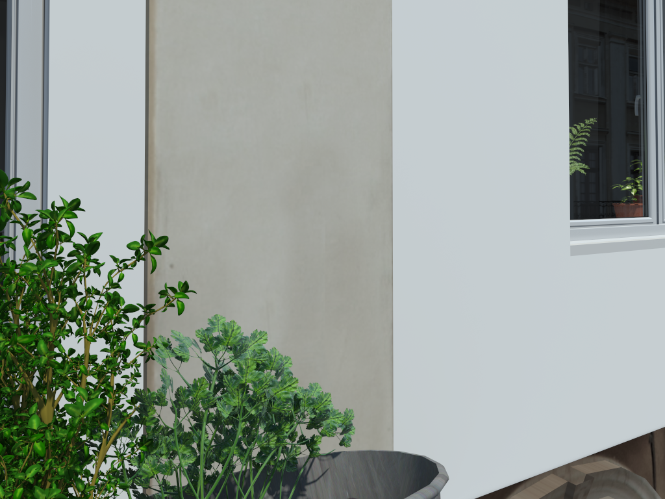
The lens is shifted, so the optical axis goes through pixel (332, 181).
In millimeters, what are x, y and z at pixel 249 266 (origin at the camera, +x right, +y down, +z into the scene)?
(-193, 197, 1320)

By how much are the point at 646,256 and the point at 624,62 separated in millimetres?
839

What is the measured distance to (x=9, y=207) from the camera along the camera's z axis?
29cm

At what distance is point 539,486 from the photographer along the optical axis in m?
1.91

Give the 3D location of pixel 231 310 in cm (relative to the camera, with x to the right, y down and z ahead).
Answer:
(-23, 29, 130)

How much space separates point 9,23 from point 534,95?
1.71 meters

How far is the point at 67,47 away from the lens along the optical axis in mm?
1213

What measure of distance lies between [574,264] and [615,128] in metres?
0.72

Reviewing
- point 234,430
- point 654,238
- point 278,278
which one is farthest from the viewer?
point 654,238

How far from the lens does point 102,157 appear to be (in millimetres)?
1246

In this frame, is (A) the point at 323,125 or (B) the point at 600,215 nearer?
(A) the point at 323,125

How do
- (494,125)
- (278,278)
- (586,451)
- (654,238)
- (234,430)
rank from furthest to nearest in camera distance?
(654,238), (586,451), (494,125), (278,278), (234,430)

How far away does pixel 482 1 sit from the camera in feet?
6.07

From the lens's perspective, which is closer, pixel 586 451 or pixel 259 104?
pixel 259 104

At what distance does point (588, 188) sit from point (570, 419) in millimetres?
890

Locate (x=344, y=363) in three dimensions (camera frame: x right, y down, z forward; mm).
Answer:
(30, 461, 1448)

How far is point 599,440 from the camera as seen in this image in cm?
212

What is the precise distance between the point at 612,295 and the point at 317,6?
159cm

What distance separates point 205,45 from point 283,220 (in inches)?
17.3

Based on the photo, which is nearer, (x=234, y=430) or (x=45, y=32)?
(x=234, y=430)

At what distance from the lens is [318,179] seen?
1.42 m

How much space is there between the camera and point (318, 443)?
43 centimetres

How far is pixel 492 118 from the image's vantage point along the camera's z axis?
6.12 feet
